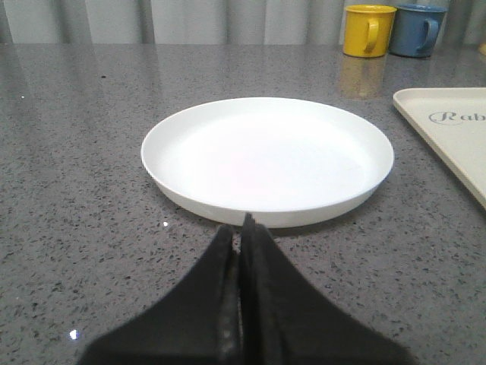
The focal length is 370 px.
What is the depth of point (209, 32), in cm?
66.2
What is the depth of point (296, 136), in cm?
32.9
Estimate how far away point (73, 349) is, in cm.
15.3
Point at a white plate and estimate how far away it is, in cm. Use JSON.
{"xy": [267, 160], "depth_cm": 29.2}
